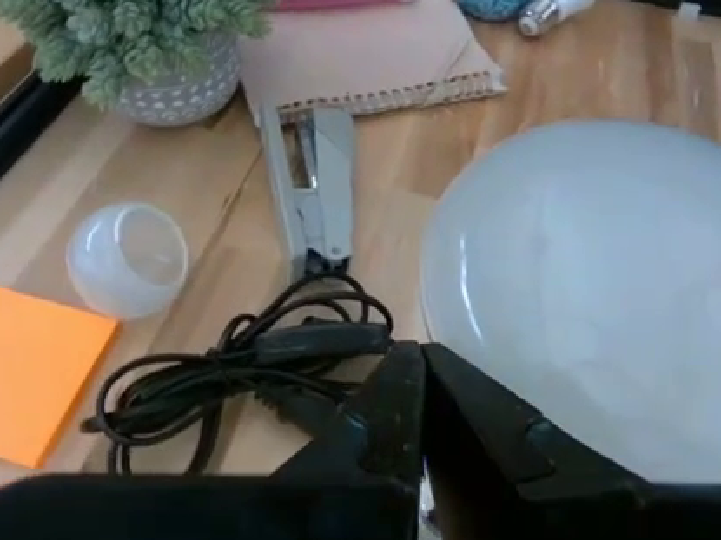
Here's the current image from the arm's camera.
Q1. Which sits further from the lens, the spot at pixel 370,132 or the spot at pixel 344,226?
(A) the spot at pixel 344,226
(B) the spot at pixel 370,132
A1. (B) the spot at pixel 370,132

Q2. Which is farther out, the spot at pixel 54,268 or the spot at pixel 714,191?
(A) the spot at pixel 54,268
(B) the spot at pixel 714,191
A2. (A) the spot at pixel 54,268

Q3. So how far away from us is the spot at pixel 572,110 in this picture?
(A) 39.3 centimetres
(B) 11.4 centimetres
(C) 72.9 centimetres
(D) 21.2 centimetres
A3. (A) 39.3 centimetres

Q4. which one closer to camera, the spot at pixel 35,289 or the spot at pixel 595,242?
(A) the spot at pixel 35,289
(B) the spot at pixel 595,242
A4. (B) the spot at pixel 595,242

